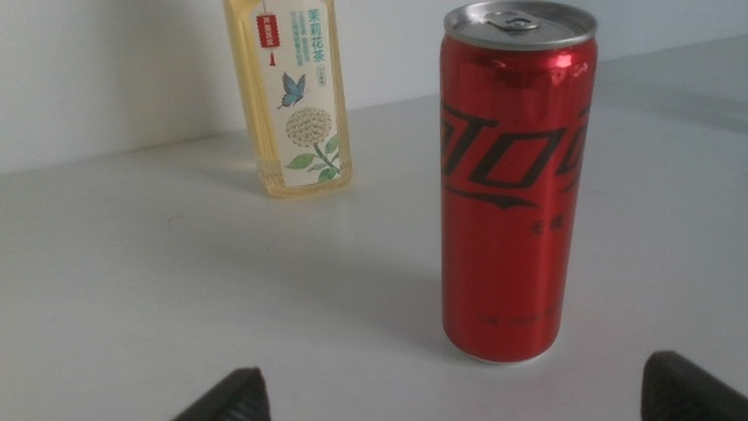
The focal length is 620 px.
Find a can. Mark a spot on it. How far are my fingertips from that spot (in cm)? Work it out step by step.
Where the fingertips would meet: pixel (464, 398), depth ≈ 11.9 cm
Can: pixel (517, 185), depth ≈ 22.8 cm
Forward = object depth - fingertip depth = 22.8 - 11.9 = 10.9 cm
Right of the fingertips ≈ 2.3 cm
Down from the fingertips ≈ -5.2 cm
Distance = √(forward² + right² + down²) = √(10.9² + 2.3² + (-5.2)²) = 12.3 cm
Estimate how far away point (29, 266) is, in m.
0.347
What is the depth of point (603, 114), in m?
0.520
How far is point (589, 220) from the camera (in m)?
0.383
